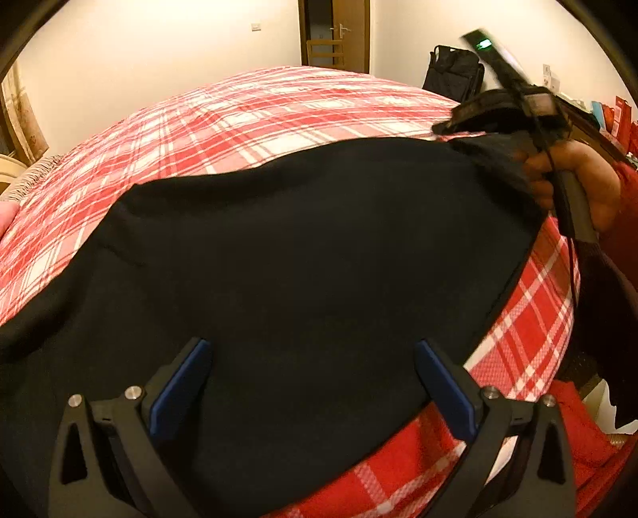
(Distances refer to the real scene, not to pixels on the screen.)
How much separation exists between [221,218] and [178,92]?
207.5 cm

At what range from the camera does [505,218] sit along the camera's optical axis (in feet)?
0.49

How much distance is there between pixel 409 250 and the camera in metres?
0.13

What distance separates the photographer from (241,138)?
266 millimetres

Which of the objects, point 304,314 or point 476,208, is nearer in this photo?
point 304,314

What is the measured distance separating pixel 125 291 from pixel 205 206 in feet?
0.25

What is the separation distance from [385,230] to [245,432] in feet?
0.41

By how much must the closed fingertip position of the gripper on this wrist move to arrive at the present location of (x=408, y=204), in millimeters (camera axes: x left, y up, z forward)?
(-64, 79, 16)

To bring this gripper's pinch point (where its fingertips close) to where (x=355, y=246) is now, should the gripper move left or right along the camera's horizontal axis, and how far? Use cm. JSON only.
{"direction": "right", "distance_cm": 2.3}

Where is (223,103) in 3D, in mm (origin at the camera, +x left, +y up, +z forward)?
(203, 386, 435)

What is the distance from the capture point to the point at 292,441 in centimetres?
8.1

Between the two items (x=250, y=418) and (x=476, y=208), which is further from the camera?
(x=476, y=208)

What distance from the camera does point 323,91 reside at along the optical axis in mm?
443

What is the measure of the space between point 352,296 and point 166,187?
0.488 feet

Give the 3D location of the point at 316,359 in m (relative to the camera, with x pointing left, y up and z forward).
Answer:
(-0.002, -0.037, 0.099)

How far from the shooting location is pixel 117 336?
0.10m

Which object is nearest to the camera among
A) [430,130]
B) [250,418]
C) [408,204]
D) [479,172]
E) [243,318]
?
[250,418]

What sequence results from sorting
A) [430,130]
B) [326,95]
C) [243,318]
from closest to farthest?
[243,318] < [430,130] < [326,95]

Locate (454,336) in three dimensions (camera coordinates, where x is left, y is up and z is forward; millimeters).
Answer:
(-72, -32, 104)

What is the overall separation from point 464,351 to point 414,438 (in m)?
0.05

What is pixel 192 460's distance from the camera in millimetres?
72

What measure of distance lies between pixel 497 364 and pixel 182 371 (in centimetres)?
15.8

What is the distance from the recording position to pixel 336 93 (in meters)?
0.43

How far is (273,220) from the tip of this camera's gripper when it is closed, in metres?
0.07

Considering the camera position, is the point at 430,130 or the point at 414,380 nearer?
the point at 414,380

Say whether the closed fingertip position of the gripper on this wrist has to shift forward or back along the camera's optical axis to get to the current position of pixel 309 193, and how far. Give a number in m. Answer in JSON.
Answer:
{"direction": "forward", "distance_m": 0.025}

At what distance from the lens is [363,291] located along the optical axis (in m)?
0.12
